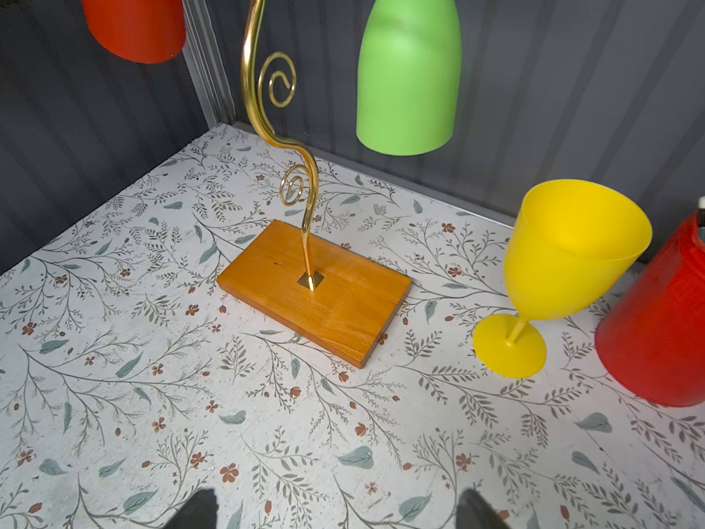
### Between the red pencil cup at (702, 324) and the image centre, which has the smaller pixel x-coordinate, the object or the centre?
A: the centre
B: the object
A: the centre

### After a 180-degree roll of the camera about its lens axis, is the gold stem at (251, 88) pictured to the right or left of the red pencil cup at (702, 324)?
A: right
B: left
A: right

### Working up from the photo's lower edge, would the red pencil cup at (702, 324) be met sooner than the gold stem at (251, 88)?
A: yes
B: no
A: yes

